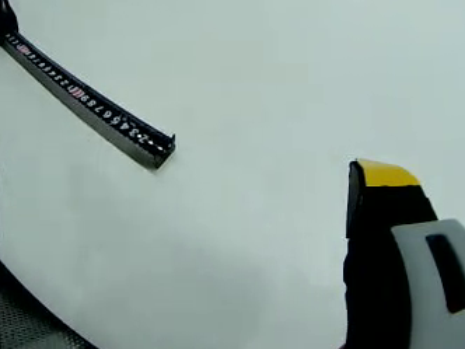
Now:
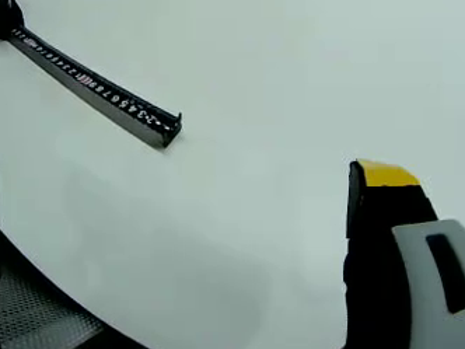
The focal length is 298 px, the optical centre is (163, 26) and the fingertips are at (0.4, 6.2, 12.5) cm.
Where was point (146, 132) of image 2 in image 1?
[138, 151]
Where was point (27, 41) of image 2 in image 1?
[20, 47]
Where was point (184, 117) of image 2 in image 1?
[177, 138]
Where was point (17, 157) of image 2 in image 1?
[10, 165]
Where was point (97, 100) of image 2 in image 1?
[88, 115]
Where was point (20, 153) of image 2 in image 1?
[12, 162]
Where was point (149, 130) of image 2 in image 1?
[141, 149]
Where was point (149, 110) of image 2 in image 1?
[141, 128]
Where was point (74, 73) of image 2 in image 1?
[67, 85]
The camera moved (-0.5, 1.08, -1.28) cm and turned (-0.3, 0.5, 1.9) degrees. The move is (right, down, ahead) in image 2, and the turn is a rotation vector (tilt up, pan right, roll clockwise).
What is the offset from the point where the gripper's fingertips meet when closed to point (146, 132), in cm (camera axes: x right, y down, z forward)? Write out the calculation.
Match in image 1: (138, 151)
Lens distortion: too large to triangulate
Depth: about 23.0 cm
Right of the camera: about -1.4 cm
Down from the camera: about 8.6 cm
From the fingertips = (right, down, depth) - fingertips = (-1.4, 8.6, 23.0) - (0.4, 6.2, 12.5) = (-1.8, 2.4, 10.5) cm
Would the fingertips close on that exact spot? no
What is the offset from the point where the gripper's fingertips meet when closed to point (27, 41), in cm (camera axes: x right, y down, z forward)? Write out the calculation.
Match in image 1: (20, 47)
Lens distortion: too large to triangulate
Depth: about 32.4 cm
Right of the camera: about -15.9 cm
Down from the camera: about 1.7 cm
From the fingertips = (right, down, depth) - fingertips = (-15.9, 1.7, 32.4) - (0.4, 6.2, 12.5) = (-16.3, -4.5, 19.9) cm
Would the fingertips close on that exact spot? no
